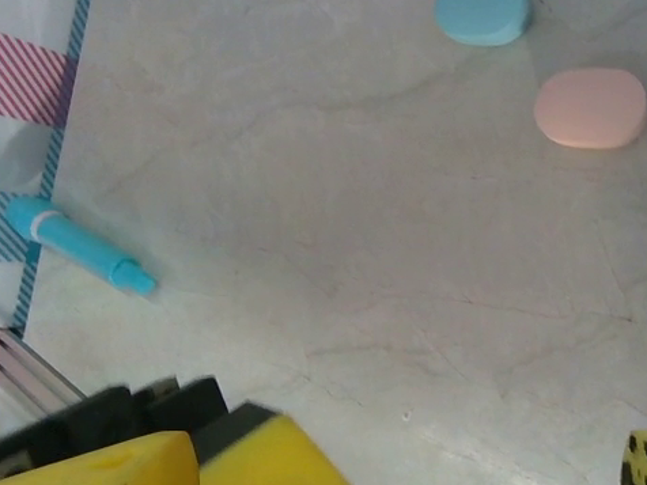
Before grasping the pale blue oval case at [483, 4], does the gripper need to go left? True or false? False
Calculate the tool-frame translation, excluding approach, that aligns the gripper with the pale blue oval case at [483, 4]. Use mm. Right 47 millimetres, up 68 millimetres
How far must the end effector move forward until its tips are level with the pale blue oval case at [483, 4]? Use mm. Around 288 millimetres
